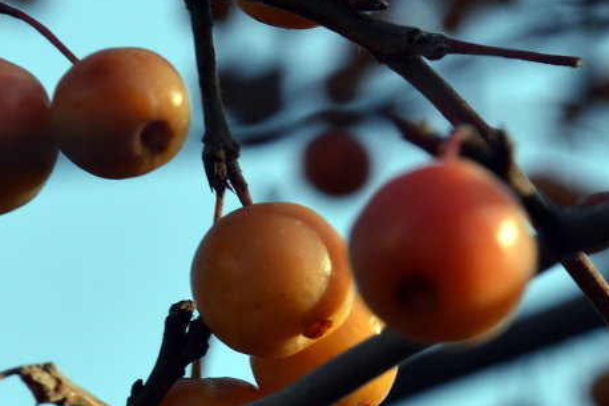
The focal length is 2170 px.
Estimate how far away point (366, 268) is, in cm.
21.8
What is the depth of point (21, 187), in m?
0.28
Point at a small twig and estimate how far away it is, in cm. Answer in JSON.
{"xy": [213, 105], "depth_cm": 26.6}
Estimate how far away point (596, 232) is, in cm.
22.4
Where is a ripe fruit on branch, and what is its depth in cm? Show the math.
Pixel: (443, 252)
Edge pixels: (355, 280), (528, 224)
Apparent size = √((528 − 355)² + (280 − 224)²) = 182 px
Physical size ≈ 1.8 cm
Depth = focal length × physical size ÷ apparent size = 2170 × 1.8 ÷ 182 = 21.5 cm
